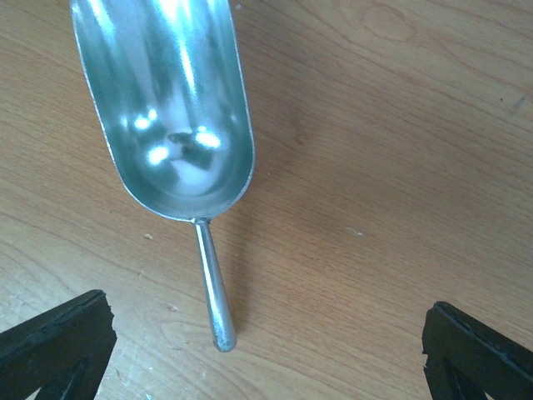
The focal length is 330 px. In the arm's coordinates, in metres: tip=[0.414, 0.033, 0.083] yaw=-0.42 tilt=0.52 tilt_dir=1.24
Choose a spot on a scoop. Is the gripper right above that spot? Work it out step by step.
Scoop: pixel (161, 64)
Where the gripper would land: (278, 276)
Gap right in the picture ~ -0.046 m
Gap up in the picture ~ 0.089 m
Picture right, in the arm's axes = (cos(yaw), sin(yaw)) = (cos(-0.42), sin(-0.42)) = (0.913, -0.408)
Picture up, in the arm's axes = (-sin(yaw), cos(yaw)) = (0.408, 0.913)
Move = gap right * picture right + gap up * picture up = -0.046 * (0.913, -0.408) + 0.089 * (0.408, 0.913) = (-0.006, 0.100) m
Goal = tip + move = (0.414, 0.033) + (-0.006, 0.100) = (0.408, 0.133) m
Distance to move = sqrt((-0.006)**2 + 0.100**2) = 0.100 m
Lined up (within 0.02 m)? 0.100 >= 0.02, so no
